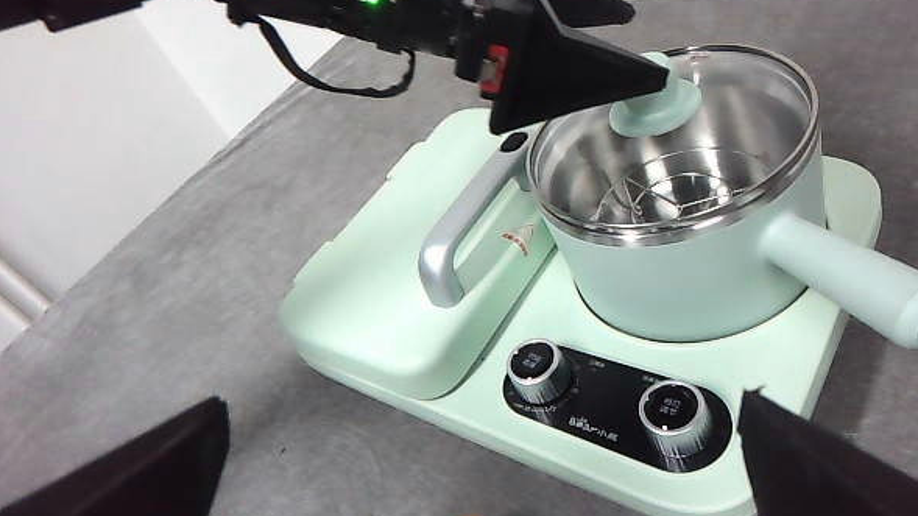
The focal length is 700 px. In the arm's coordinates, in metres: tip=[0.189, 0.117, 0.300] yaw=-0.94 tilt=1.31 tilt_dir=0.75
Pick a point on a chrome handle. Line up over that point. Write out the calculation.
Chrome handle: pixel (437, 254)
Spot straight below the gripper: below the picture
Offset right in the picture ≈ -0.096 m
Offset up in the picture ≈ 0.261 m
Picture right, in the arm's axes = (cos(yaw), sin(yaw)) = (cos(-0.94), sin(-0.94)) = (0.590, -0.808)
Picture up, in the arm's axes = (-sin(yaw), cos(yaw)) = (0.808, 0.590)
Move = offset right × picture right + offset up × picture up = -0.096 × (0.590, -0.808) + 0.261 × (0.808, 0.590) = (0.154, 0.232) m
New position = tip + move = (0.189, 0.117) + (0.154, 0.232) = (0.343, 0.349) m
Distance to move = √(0.154² + 0.232²) = 0.278 m
Lined up before moving (within 0.02 m)? 0.278 ≥ 0.02, so no
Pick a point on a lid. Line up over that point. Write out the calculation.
Lid: pixel (611, 187)
Spot straight below the gripper: below the picture
Offset right in the picture ≈ 0.015 m
Offset up in the picture ≈ 0.292 m
Picture right, in the arm's axes = (cos(yaw), sin(yaw)) = (cos(-0.94), sin(-0.94)) = (0.590, -0.808)
Picture up, in the arm's axes = (-sin(yaw), cos(yaw)) = (0.808, 0.590)
Move = offset right × picture right + offset up × picture up = 0.015 × (0.590, -0.808) + 0.292 × (0.808, 0.590) = (0.245, 0.160) m
New position = tip + move = (0.189, 0.117) + (0.245, 0.160) = (0.434, 0.277) m
Distance to move = √(0.245² + 0.160²) = 0.293 m
Lined up before moving (within 0.02 m)? 0.293 ≥ 0.02, so no
